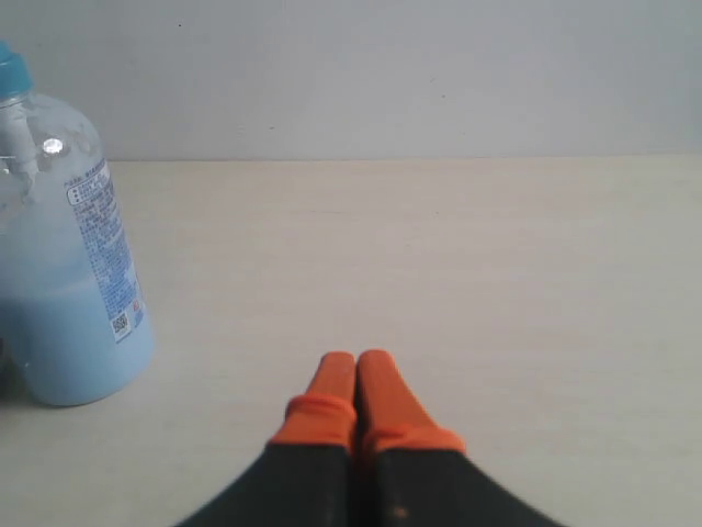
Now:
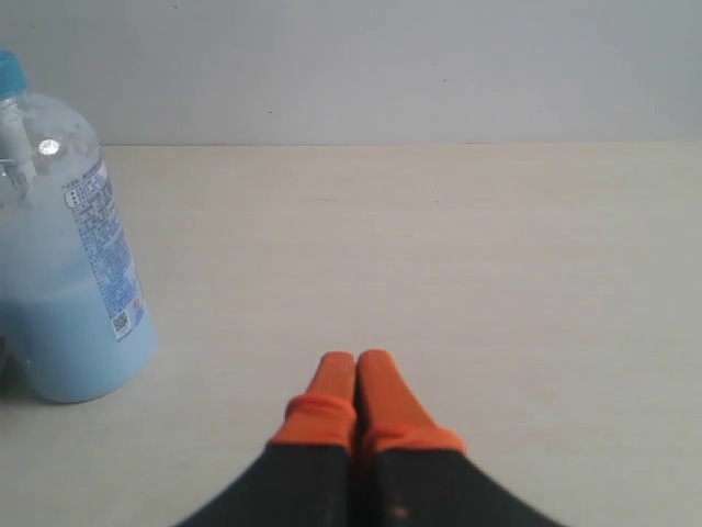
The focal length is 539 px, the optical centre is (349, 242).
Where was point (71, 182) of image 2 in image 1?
[74, 180]
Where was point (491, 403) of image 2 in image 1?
[491, 404]
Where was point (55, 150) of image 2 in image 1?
[58, 149]
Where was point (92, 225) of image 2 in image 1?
[94, 224]
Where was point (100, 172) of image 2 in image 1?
[103, 172]
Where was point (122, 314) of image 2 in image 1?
[121, 315]
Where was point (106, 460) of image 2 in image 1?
[104, 461]
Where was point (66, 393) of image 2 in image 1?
[64, 395]
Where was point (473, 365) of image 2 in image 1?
[472, 367]
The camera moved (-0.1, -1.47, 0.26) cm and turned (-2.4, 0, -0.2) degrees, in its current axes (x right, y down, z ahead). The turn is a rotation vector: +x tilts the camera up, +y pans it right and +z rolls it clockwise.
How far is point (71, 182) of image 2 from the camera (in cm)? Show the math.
Match in image 1: (74, 180)
Lens distortion: small
Corrected for the turn = (74, 180) rotated by (2.4, 0, 0.2) degrees = (73, 156)
Disparity in y = 156 - 182 = -26 px
Pixels from centre = 156 - 242 = -86 px
Depth = (focal length * move down - pixels from centre * move ahead) / disparity = (539 * (-1.47) - (-86) * 0.26) / (-26) = (-792.33 - (-22.36)) / (-26) = -769.97 / (-26) = 29.6 cm
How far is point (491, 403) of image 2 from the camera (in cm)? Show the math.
Match in image 1: (491, 404)
Lens distortion: small
Corrected for the turn = (491, 404) rotated by (2.4, 0, 0.2) degrees = (489, 380)
Disparity in y = 380 - 403 = -23 px
Pixels from centre = 380 - 242 = 138 px
Depth = (focal length * move down - pixels from centre * move ahead) / disparity = (539 * (-1.47) - 138 * 0.26) / (-23) = (-792.33 - 35.88) / (-23) = -828.21 / (-23) = 36.0 cm
